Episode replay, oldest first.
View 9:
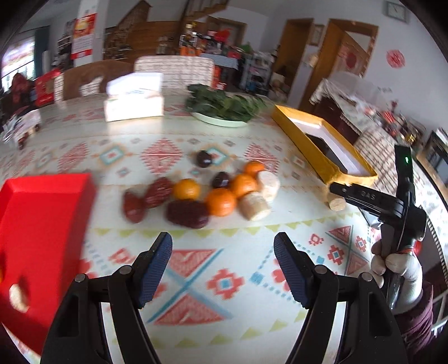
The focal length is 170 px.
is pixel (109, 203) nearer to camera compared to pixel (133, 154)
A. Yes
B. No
A
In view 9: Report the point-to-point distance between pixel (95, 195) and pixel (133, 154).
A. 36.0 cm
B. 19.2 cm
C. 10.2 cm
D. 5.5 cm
C
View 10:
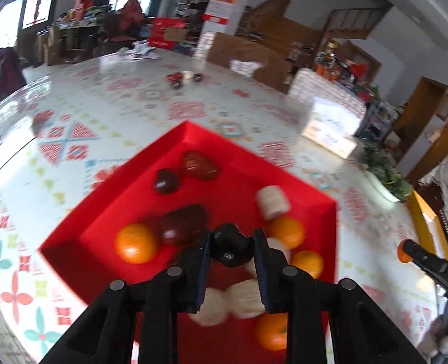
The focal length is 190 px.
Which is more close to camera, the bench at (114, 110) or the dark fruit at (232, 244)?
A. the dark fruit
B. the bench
A
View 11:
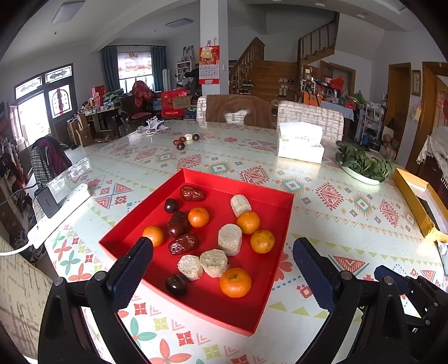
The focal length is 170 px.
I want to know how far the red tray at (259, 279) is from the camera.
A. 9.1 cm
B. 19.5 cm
B
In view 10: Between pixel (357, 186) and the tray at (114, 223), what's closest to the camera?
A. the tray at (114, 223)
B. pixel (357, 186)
A
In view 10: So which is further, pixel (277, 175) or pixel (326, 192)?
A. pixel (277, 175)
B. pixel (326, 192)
B
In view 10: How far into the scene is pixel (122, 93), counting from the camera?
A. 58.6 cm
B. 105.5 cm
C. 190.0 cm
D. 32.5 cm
D
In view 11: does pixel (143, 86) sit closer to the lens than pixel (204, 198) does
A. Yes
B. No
B
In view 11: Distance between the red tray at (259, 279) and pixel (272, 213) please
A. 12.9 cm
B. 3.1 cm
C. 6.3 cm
A
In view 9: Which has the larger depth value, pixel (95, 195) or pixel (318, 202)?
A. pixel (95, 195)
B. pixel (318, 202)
B
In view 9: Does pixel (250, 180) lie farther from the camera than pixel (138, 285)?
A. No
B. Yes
B
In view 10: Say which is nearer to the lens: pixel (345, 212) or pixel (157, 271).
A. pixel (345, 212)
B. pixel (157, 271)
B
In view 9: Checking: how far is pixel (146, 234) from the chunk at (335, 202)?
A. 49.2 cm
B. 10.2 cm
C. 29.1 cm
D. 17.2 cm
C
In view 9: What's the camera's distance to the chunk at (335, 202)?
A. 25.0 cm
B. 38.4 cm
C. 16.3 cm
A
